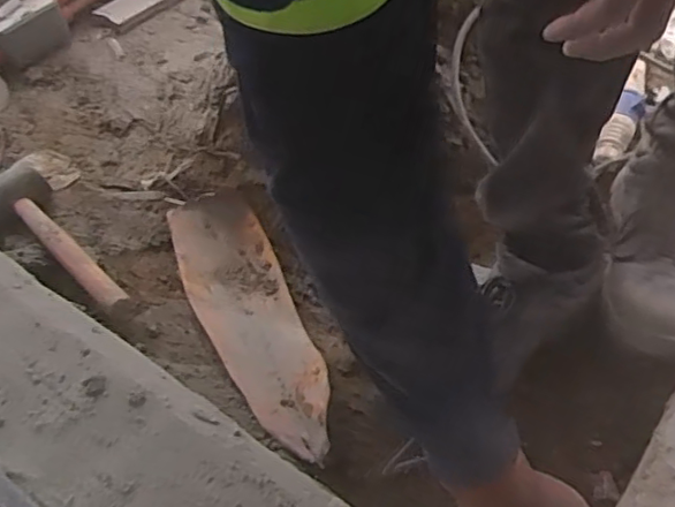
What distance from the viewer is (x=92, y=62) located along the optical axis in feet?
3.94

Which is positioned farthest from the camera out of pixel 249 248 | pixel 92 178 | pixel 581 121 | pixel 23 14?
pixel 23 14

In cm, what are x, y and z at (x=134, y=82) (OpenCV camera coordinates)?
(-34.9, -29.4, 117.0)

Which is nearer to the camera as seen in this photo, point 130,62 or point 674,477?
point 674,477

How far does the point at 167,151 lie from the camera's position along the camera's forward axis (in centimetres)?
105.8

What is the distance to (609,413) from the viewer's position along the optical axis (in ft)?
2.38

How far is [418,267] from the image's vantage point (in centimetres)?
34.0

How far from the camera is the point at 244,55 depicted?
0.30 metres

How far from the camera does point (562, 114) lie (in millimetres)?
571

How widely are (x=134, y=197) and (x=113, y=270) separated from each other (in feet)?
0.45

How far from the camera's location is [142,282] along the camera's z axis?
910 millimetres

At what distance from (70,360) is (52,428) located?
73 mm

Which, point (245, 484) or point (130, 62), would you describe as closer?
point (245, 484)

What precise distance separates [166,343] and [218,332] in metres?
0.06

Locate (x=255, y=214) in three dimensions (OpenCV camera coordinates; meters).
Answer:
(-0.113, -0.053, 0.935)

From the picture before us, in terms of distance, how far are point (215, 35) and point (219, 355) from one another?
665 mm

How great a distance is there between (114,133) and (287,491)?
0.73m

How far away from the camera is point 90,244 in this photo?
0.95 m

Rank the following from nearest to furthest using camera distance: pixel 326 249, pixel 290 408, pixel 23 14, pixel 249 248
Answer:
1. pixel 326 249
2. pixel 290 408
3. pixel 249 248
4. pixel 23 14

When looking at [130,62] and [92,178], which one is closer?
[92,178]

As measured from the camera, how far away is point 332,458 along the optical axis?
2.326 feet

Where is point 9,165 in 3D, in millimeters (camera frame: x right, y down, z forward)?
(-511, -137, 1062)

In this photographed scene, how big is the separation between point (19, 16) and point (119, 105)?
23.2cm
